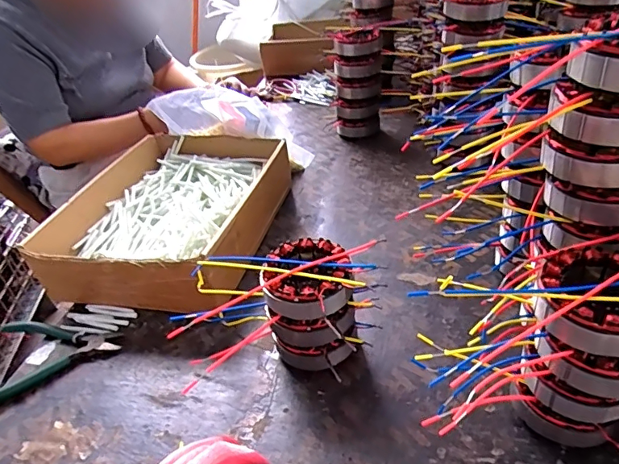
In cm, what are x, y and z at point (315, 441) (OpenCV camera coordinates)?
(0.6, 18.7, 41.1)

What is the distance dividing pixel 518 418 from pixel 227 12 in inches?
60.29

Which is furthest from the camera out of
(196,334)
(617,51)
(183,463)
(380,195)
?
(380,195)

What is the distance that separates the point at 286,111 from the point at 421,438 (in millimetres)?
799

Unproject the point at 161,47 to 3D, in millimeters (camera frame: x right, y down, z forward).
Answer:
(-347, -436, 1104)

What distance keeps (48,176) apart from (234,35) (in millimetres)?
708

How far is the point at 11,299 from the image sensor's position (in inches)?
48.21

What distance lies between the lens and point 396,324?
508mm

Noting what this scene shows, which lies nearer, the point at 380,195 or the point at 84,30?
the point at 380,195

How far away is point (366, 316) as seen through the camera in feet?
1.706

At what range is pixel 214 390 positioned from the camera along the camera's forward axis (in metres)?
0.468

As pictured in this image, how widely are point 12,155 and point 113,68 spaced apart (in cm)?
31.0

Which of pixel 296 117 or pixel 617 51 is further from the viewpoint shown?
pixel 296 117

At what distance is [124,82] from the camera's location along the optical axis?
1.025 meters

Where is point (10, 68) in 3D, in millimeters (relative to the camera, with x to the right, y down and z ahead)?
(-538, -296, 863)

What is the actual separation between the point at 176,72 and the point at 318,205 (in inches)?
25.03

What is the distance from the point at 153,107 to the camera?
73.6 centimetres

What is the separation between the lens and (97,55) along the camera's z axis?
955 mm

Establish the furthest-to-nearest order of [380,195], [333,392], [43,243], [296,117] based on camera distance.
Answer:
[296,117] → [380,195] → [43,243] → [333,392]

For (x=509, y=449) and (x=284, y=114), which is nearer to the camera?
(x=509, y=449)

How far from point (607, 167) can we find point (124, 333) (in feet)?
1.670

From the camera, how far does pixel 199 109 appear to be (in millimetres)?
772

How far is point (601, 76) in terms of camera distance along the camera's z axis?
0.949ft
